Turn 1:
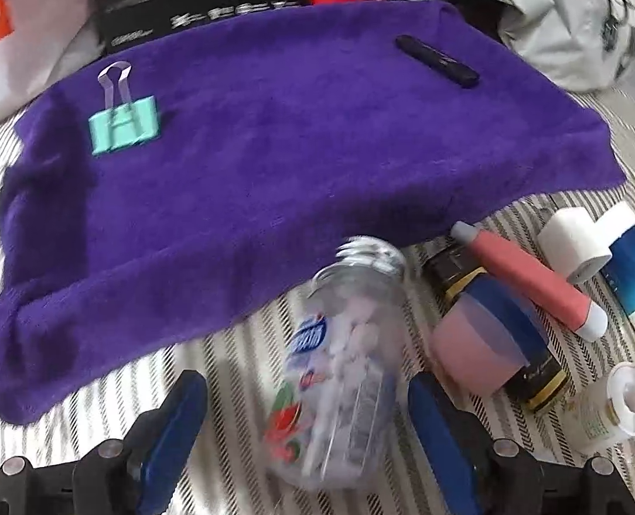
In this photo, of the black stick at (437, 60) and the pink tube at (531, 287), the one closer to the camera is the pink tube.
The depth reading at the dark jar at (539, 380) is 10.9 cm.
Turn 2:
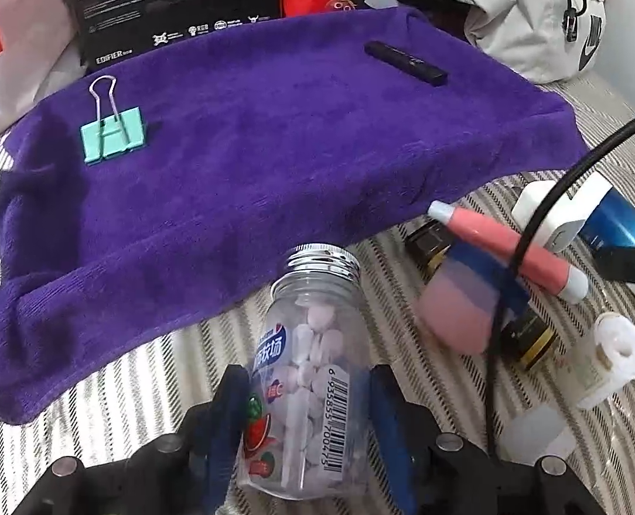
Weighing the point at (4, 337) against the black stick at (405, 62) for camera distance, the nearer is the point at (4, 337).
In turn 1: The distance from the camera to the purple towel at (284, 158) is 17.5 cm.
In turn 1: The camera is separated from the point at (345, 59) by 24.4 cm.
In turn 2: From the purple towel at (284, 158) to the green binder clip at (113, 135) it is 11.1 cm.
